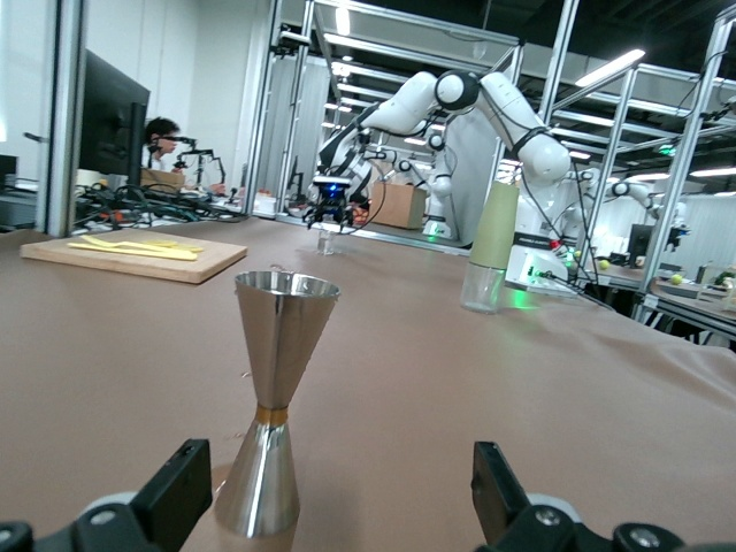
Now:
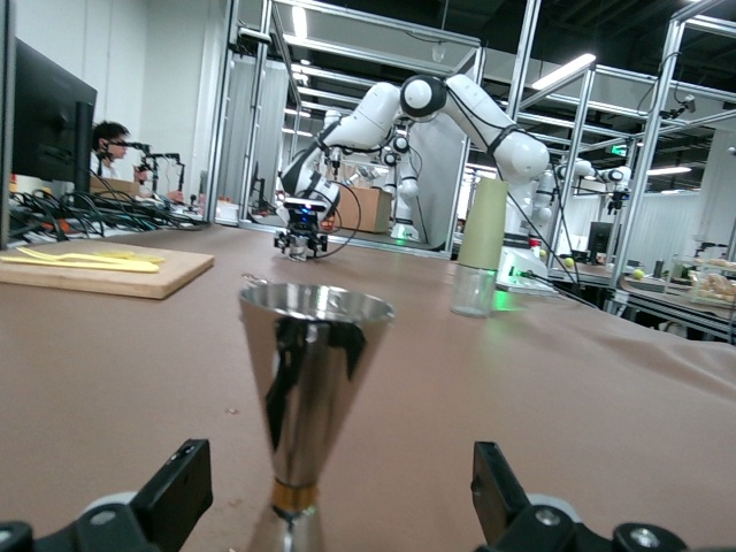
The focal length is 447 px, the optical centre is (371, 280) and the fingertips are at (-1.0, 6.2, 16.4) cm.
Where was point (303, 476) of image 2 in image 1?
[276, 401]
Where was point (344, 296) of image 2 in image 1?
[315, 279]
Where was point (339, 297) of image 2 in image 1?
[309, 281]
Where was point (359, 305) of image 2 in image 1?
[319, 287]
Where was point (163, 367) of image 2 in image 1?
[195, 338]
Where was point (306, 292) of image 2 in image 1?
[285, 277]
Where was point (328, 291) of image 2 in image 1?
[301, 277]
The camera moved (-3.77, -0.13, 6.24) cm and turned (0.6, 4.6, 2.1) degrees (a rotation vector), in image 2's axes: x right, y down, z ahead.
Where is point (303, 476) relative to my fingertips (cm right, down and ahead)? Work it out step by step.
Same point in image 1: (276, 401)
Lens distortion: small
With the camera's turn undone = (276, 401) rotated by (-0.6, -4.6, -2.1) degrees = (242, 413)
Parallax in y = 413 − 476 = -63 px
Pixels from centre = 413 − 280 = 133 px
Depth = (focal length × move down − pixels from centre × move ahead) ÷ parallax = (447 × (-0.13) − 133 × 6.24) ÷ (-63) = (-58.11 − 829.92) ÷ (-63) = -888.03 ÷ (-63) = 14.1 cm
Right of the camera = (x − centre x) × depth ÷ focal length = (303 − 371) × 14.1 ÷ 447 = -2.1 cm
Down from the camera = (y − centre y) × depth ÷ focal length = (476 − 280) × 14.1 ÷ 447 = 6.2 cm
Offset = (right, down, depth) − fingertips = (-2.1, 6.2, 14.1) − (-1.0, 6.2, 16.4) = (-1.1, 0.0, -2.3) cm
Would closing now pinch that exact spot? yes
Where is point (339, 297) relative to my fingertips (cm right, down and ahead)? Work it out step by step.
Same point in image 1: (309, 281)
Lens distortion: small
With the camera's turn undone = (309, 281) rotated by (-0.6, -4.6, -2.1) degrees = (272, 289)
Parallax in x = 272 − 339 = -67 px
Pixels from centre = 272 − 371 = -99 px
Depth = (focal length × move right − pixels from centre × move ahead) ÷ parallax = (447 × (-3.77) − (-99) × 6.24) ÷ (-67) = (-1685.19 − (-617.76)) ÷ (-67) = -1067.43 ÷ (-67) = 15.9 cm
Right of the camera = (x − centre x) × depth ÷ focal length = (339 − 371) × 15.9 ÷ 447 = -1.1 cm
Down from the camera = (y − centre y) × depth ÷ focal length = (297 − 280) × 15.9 ÷ 447 = 0.6 cm
Offset = (right, down, depth) − fingertips = (-1.1, 0.6, 15.9) − (-1.0, 6.2, 16.4) = (-0.1, -5.6, -0.5) cm
Would closing now pinch that exact spot? no
